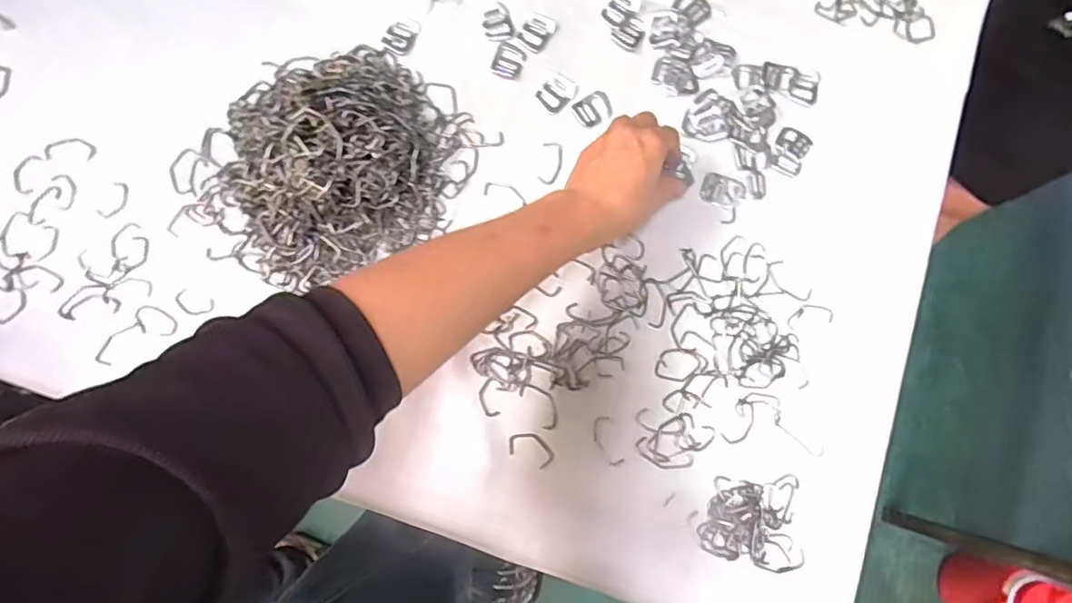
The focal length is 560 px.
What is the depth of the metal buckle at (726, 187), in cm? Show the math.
Endpoints: (700, 189), (745, 189)
Physical span ≈ 3.9 cm
Span in pixels = 745 − 700 = 45 px
Distance = focal length × physical span ÷ span in pixels = 560 × 3.9 ÷ 45 = 48.5 cm
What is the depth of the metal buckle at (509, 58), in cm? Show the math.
Endpoints: (515, 45), (502, 78)
Physical span ≈ 3.1 cm
Span in pixels = √((515 − 502)² + (78 − 45)²) = 35 px
Distance = focal length × physical span ÷ span in pixels = 560 × 3.1 ÷ 35 = 49.6 cm
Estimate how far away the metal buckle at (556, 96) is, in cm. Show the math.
Endpoints: (573, 81), (545, 109)
Physical span ≈ 3.4 cm
Span in pixels = √((573 − 545)² + (109 − 81)²) = 40 px
Distance = focal length × physical span ÷ span in pixels = 560 × 3.4 ÷ 40 = 47.6 cm
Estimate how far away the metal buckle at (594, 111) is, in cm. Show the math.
Endpoints: (576, 118), (609, 100)
Physical span ≈ 3.3 cm
Span in pixels = √((609 − 576)² + (118 − 100)²) = 38 px
Distance = focal length × physical span ÷ span in pixels = 560 × 3.3 ÷ 38 = 48.6 cm
